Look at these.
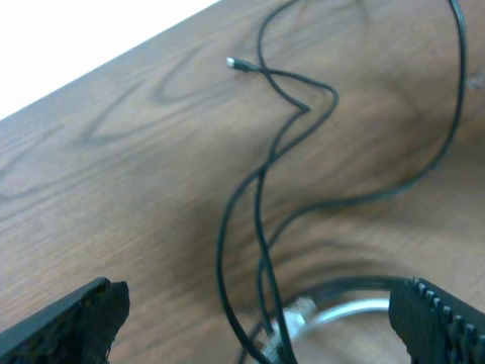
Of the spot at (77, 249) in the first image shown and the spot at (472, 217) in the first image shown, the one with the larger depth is the spot at (77, 249) in the first image shown.
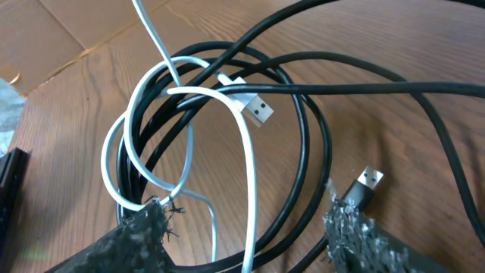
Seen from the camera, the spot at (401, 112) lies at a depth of 204 mm.
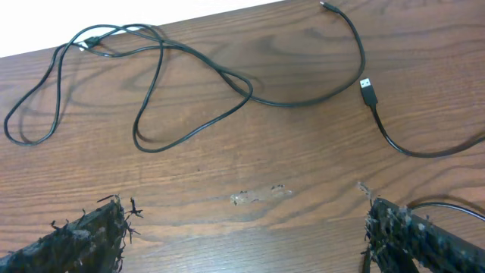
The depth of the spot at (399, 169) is 316 mm.
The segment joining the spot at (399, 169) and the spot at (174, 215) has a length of 303 mm.
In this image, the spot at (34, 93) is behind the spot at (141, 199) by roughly 69 mm.
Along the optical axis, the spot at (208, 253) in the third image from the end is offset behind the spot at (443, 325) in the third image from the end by 208 mm.
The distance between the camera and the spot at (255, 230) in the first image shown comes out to 278 mm.
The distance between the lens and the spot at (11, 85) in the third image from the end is 386 mm.
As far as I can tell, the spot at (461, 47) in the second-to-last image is 222 mm from the camera.
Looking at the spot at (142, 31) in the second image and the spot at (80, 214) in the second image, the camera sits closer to the spot at (80, 214) in the second image.
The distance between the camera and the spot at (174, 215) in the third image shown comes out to 334 mm.
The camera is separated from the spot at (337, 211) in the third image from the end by 273 mm.
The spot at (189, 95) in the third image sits 380 mm from the camera.
